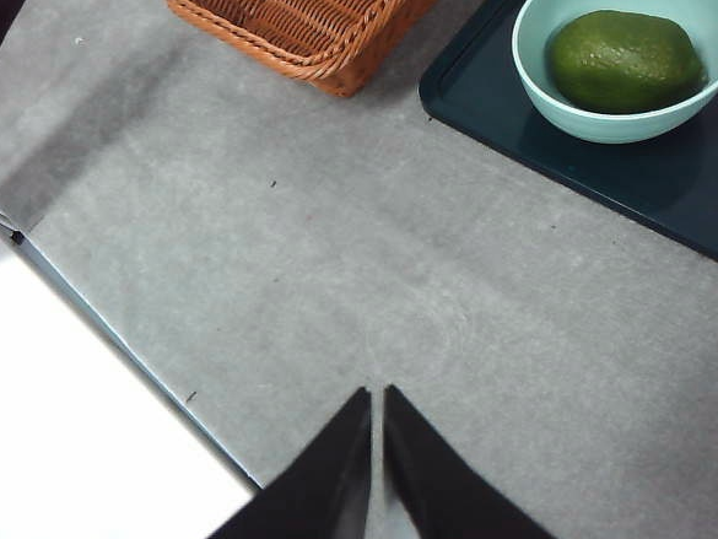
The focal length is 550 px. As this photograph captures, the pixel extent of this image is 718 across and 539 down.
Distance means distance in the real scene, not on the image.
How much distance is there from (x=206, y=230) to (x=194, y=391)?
0.119 metres

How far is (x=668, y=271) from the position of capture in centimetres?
30.1

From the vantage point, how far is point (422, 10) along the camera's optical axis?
0.416 meters

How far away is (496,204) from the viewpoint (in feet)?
1.143

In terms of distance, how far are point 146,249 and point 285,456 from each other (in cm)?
19.5

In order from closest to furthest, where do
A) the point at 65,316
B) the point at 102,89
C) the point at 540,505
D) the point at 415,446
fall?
the point at 415,446, the point at 540,505, the point at 65,316, the point at 102,89

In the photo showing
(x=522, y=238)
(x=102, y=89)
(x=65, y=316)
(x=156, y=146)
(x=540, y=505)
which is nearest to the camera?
(x=540, y=505)

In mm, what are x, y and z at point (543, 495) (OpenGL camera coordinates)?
(93, -114, -277)

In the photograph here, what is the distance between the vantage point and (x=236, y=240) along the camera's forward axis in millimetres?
399

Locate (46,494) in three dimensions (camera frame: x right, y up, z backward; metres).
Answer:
(-0.201, -0.145, -0.362)

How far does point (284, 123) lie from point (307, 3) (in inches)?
4.37

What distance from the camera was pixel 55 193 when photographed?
0.474m

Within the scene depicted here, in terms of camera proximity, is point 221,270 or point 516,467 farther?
point 221,270

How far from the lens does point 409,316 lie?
0.335 m

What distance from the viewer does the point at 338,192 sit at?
1.277ft

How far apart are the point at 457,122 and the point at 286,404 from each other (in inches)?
8.57

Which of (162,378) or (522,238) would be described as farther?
(162,378)

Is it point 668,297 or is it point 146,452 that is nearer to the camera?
point 668,297

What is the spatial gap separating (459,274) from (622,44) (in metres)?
0.155

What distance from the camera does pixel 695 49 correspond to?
0.311 metres

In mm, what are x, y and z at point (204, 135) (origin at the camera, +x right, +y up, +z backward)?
(-124, 108, -450)

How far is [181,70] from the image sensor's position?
48.9 centimetres

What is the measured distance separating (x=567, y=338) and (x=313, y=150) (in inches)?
8.77
